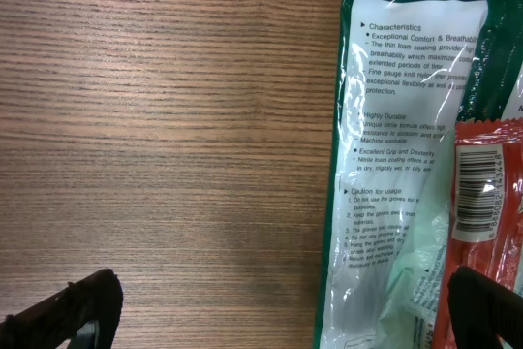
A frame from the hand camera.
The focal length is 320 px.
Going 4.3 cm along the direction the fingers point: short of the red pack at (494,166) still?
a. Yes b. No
b
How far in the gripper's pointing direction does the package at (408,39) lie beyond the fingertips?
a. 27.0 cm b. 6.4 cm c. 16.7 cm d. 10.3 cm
b
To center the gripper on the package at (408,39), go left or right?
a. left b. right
b
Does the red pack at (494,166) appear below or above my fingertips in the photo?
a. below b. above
b
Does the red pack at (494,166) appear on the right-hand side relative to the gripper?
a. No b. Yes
b
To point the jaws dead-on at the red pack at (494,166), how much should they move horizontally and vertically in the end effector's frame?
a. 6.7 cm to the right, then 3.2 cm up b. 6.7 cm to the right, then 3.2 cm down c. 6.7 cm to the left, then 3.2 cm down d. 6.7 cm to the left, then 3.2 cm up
a
